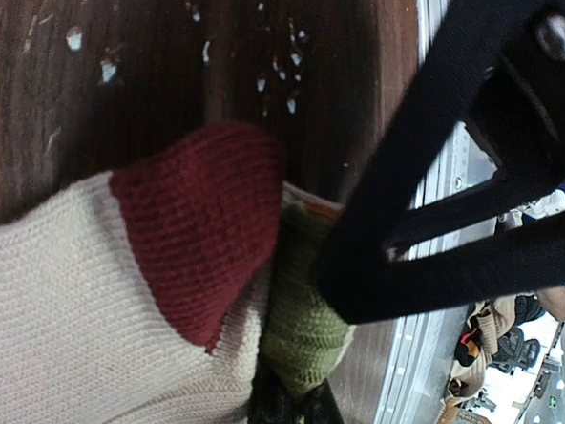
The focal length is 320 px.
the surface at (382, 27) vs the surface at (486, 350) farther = The surface at (486, 350)
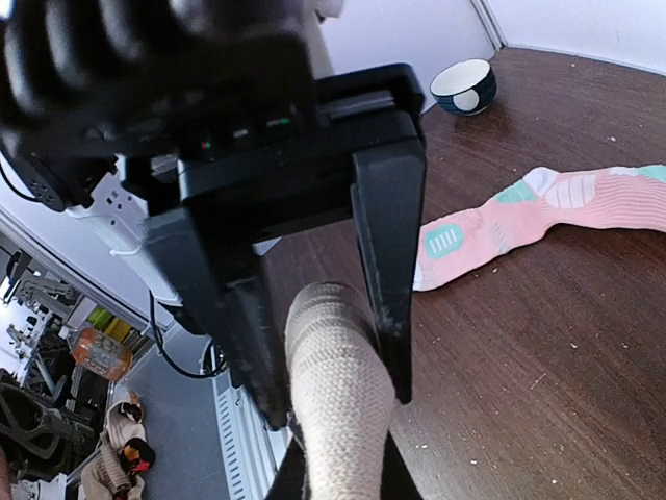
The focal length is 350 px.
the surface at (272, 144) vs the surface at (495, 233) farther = The surface at (495, 233)
